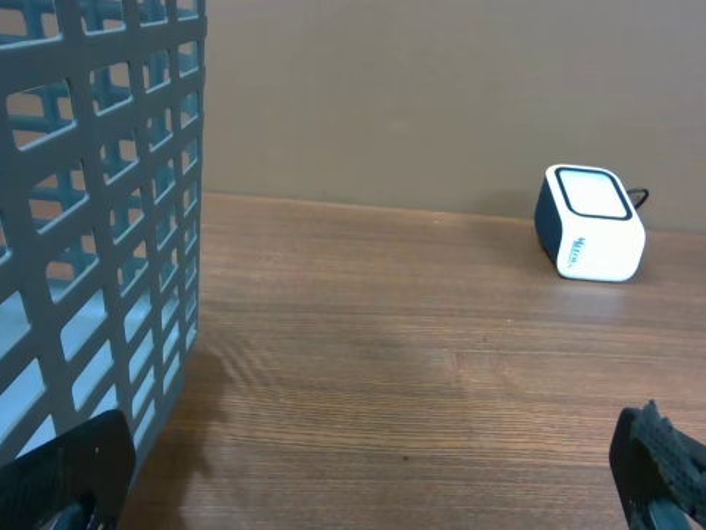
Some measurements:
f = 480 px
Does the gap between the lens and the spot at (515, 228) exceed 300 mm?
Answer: yes
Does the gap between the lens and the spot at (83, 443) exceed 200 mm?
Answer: no
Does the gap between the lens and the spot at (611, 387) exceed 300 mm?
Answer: yes
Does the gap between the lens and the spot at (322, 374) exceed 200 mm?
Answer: yes
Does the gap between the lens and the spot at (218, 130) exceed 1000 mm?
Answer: no
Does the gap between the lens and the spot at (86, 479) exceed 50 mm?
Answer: yes
